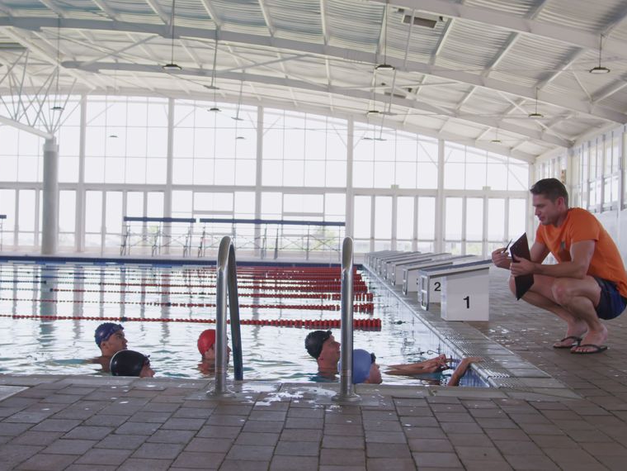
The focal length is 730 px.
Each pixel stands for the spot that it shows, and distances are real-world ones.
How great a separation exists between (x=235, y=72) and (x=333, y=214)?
25.3 ft

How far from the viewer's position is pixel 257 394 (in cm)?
308

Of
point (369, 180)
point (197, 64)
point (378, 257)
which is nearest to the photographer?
point (378, 257)

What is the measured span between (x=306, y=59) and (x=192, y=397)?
16223 millimetres

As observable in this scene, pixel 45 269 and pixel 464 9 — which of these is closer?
pixel 464 9

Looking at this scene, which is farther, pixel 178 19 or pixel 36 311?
pixel 178 19

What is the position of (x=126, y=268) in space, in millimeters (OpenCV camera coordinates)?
(-4760, 830, 18465)

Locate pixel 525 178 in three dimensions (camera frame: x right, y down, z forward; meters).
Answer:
(7.75, -2.06, 27.00)

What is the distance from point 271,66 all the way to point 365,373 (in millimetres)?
17150

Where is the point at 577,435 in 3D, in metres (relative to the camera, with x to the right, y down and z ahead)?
(0.88, 0.67, 2.49)

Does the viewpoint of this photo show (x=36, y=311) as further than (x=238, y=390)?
Yes

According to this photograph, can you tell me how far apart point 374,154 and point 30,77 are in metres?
11.7

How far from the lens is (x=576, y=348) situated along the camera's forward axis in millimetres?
4344

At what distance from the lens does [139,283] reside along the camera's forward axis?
13322mm

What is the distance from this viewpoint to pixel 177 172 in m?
25.9

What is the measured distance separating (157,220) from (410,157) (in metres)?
9.44

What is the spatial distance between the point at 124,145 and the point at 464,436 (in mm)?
24721

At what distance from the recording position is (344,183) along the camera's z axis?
26041 mm

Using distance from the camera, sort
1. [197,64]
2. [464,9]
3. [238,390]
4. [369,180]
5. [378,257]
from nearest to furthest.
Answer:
[238,390], [464,9], [378,257], [197,64], [369,180]

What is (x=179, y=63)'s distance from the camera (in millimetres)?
21293

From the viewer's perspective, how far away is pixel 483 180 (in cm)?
2647

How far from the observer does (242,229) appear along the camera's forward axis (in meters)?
24.5

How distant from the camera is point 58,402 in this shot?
2844mm
